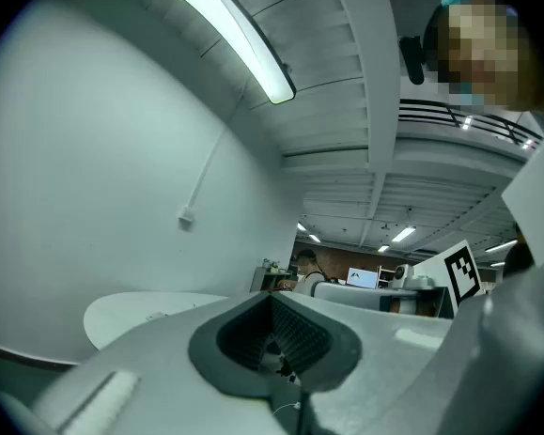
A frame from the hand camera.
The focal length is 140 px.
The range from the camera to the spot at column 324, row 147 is 153.2 centimetres.
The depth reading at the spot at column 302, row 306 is 8.3 centimetres.
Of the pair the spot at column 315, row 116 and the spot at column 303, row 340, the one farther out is the spot at column 315, row 116.
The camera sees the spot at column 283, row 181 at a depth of 194.6 centimetres.
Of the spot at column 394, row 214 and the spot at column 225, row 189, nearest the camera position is the spot at column 225, row 189.
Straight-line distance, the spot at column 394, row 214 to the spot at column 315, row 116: 249.9 centimetres.
